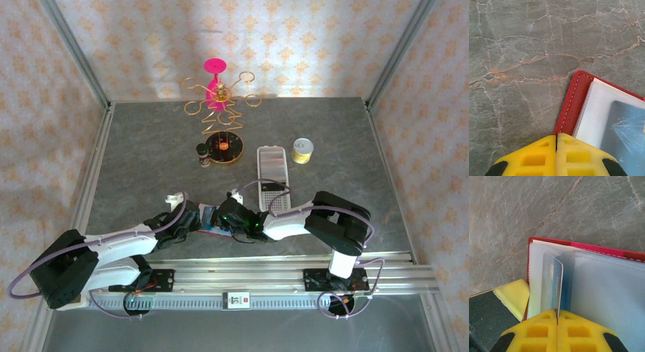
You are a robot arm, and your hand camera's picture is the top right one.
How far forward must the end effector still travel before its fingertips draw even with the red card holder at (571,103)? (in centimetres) 1.9 centimetres
